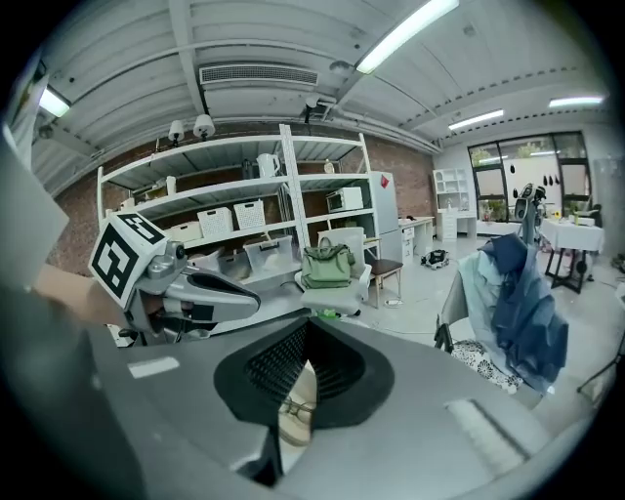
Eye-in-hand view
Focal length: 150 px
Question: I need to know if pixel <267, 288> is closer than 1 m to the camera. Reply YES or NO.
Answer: NO

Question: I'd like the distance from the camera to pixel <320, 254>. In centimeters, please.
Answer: roughly 131.5 cm

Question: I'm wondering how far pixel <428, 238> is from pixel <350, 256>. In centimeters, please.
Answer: roughly 227.3 cm

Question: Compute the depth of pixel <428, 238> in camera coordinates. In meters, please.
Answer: roughly 2.407 m

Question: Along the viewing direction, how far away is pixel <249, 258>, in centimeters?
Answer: roughly 119.6 cm

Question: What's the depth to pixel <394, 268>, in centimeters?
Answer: roughly 138.3 cm

